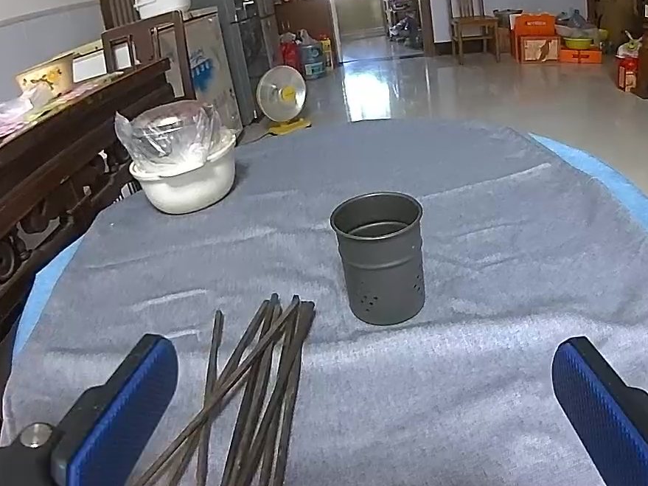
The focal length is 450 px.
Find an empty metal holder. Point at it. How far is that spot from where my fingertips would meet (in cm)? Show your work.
Where the fingertips would meet: pixel (364, 329), depth ~ 12.9 cm
Empty metal holder: pixel (378, 257), depth ~ 37.1 cm
Forward = object depth - fingertip depth = 37.1 - 12.9 = 24.2 cm
Right of the fingertips ~ 1.3 cm
Down from the fingertips ~ 0.6 cm
Total distance = sqrt(forward**2 + right**2 + down**2) = sqrt(24.2**2 + 1.3**2 + 0.6**2) = 24.2 cm
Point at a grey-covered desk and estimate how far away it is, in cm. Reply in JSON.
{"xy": [500, 385], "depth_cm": 32.4}
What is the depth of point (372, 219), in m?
0.428
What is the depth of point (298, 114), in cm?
302.7
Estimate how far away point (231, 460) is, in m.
0.286
